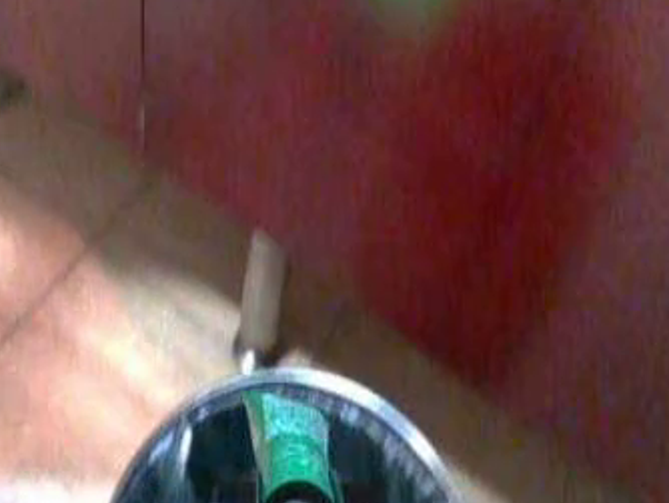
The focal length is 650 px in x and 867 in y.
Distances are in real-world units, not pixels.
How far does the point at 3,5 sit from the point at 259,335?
1.171 ft

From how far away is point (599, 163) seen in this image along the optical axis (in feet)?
1.346

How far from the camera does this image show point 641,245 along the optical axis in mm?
423

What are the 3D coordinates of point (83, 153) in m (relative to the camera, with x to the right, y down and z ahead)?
(-0.345, -0.101, 0.860)

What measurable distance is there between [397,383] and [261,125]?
0.344 metres

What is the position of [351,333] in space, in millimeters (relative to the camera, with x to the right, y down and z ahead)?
(17, 75, 792)

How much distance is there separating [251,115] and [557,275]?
244mm

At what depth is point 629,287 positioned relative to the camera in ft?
1.443

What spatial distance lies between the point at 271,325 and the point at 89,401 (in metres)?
0.206

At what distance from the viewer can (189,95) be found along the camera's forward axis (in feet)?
1.764

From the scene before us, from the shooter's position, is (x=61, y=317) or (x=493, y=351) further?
(x=61, y=317)

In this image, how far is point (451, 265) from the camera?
1.621 feet

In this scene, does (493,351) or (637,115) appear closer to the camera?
(637,115)

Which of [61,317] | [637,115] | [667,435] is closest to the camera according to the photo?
[637,115]

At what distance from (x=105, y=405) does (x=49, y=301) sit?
0.130 metres

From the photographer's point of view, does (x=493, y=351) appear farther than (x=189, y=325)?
No

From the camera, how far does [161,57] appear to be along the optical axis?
53.2 centimetres

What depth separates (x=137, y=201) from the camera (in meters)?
0.832

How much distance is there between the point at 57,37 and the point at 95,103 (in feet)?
0.180

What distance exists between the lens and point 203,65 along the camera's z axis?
517 millimetres

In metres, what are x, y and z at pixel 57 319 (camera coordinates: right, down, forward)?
(-0.321, 0.059, 0.716)

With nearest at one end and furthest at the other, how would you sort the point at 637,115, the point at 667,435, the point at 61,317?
1. the point at 637,115
2. the point at 667,435
3. the point at 61,317

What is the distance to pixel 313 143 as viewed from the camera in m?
0.503
